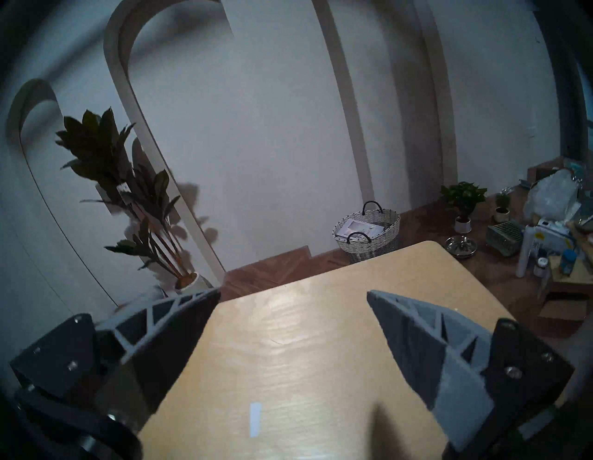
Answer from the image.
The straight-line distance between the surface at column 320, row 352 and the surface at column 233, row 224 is 1.65 m.
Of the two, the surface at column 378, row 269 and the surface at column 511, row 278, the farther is the surface at column 511, row 278.
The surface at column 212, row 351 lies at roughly 0.37 m from the camera.
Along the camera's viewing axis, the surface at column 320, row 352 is 0.31 m out.
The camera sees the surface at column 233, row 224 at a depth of 1.86 m.
